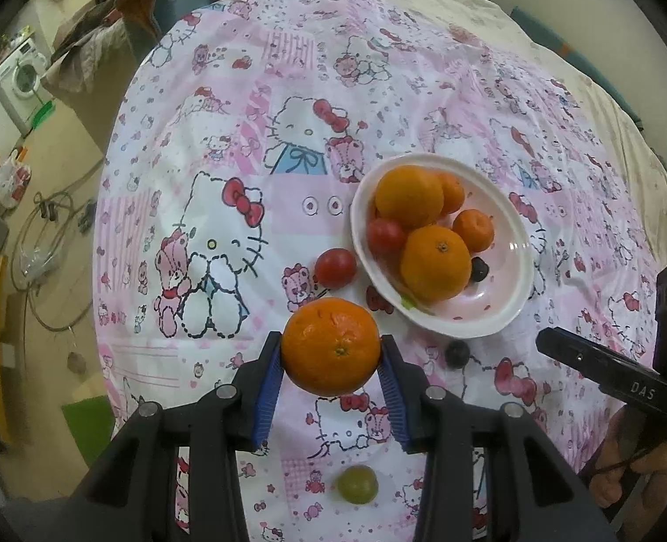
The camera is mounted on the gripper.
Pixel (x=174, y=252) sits 19 cm from the camera.
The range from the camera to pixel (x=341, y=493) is 14 cm.
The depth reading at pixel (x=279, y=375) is 10 cm.
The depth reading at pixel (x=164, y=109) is 24 cm.
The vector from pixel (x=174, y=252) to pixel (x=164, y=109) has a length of 21 cm.
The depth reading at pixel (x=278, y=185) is 23 cm.
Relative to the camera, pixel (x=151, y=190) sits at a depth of 22 cm.
